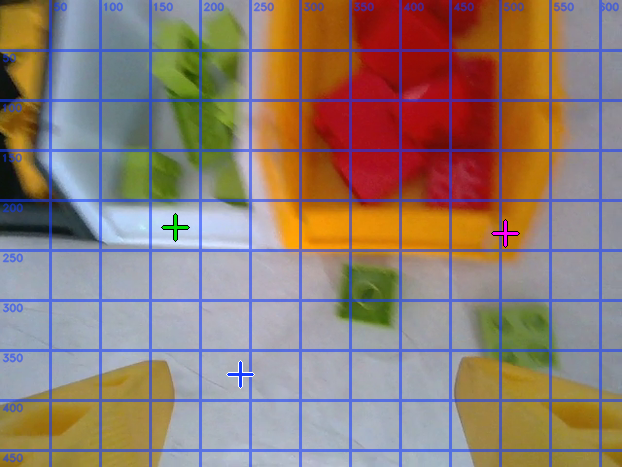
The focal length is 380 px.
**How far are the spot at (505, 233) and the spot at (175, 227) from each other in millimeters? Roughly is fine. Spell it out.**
One hundred seventy-five millimetres.

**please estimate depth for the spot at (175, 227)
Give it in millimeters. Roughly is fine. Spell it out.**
Two hundred twenty-two millimetres.

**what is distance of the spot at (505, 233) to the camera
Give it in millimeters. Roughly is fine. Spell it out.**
One hundred seventy-four millimetres.

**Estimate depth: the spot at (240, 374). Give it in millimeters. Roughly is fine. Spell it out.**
Two hundred forty-four millimetres.

